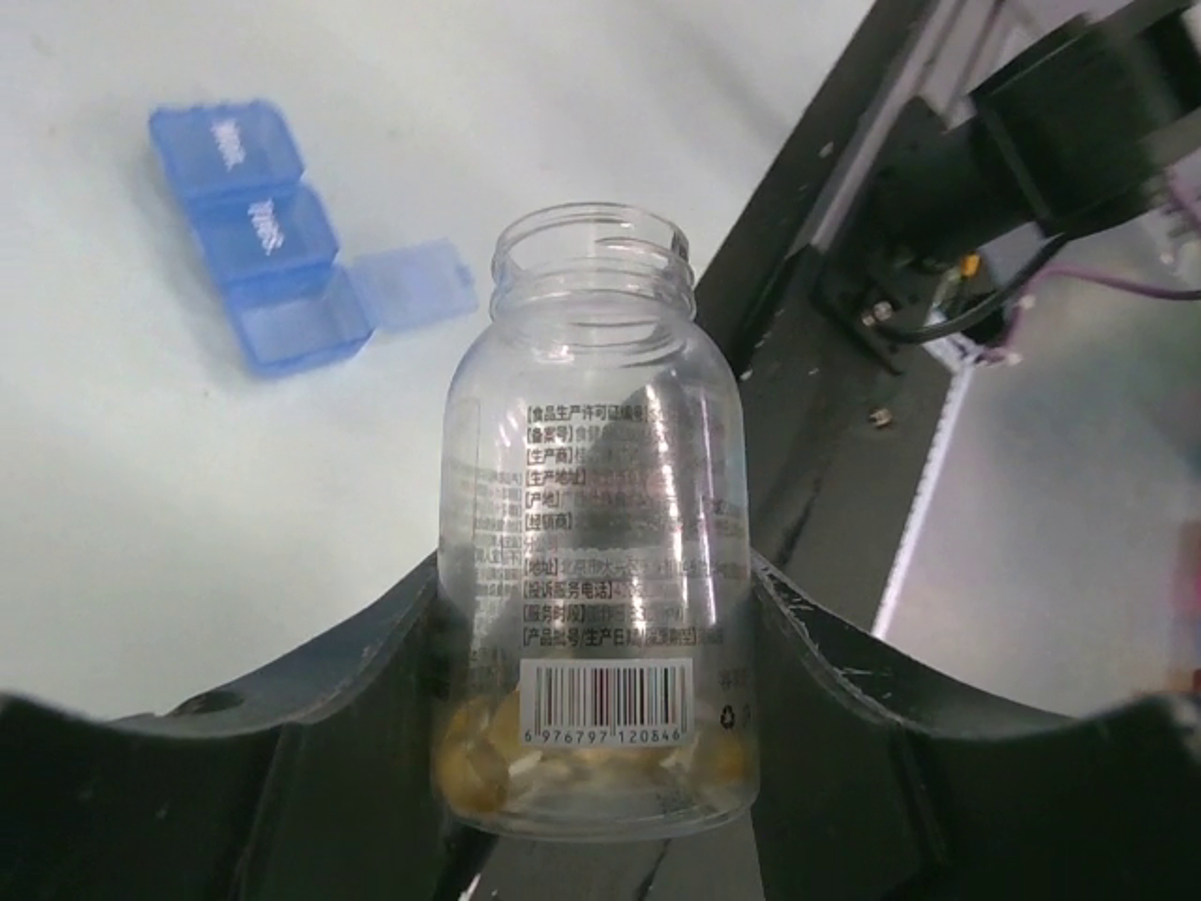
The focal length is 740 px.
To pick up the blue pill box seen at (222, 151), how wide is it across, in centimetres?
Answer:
3.9 cm
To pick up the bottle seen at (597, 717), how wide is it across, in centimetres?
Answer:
4.7 cm
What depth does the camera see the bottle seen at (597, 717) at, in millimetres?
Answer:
96 mm
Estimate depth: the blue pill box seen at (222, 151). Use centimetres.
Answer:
22.4 cm
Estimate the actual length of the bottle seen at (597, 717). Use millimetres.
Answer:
90 mm
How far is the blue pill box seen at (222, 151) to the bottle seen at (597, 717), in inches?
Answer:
8.5 in
